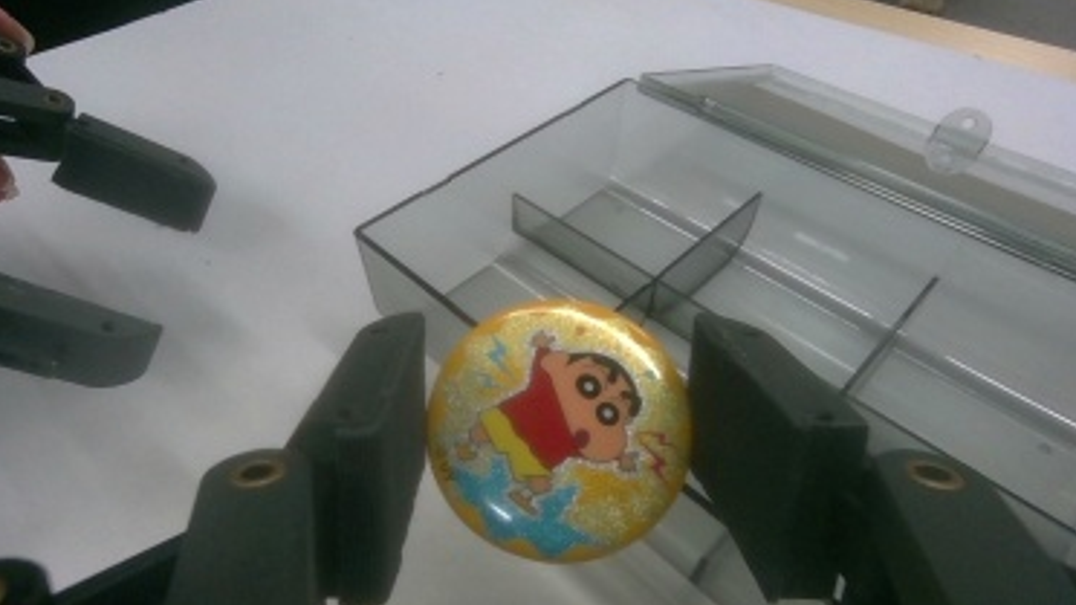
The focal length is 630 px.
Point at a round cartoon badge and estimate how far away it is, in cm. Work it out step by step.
Position in the image: (556, 412)
Edge pixels: (429, 431), (689, 431)
Apparent size = 689 - 429 = 260 px
True size: about 3.5 cm
Distance from the camera = focal length * true size / apparent size = 630 * 3.5 / 260 = 8.5 cm
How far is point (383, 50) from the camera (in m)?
0.348
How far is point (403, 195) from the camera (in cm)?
26.0
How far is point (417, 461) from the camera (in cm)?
8.7
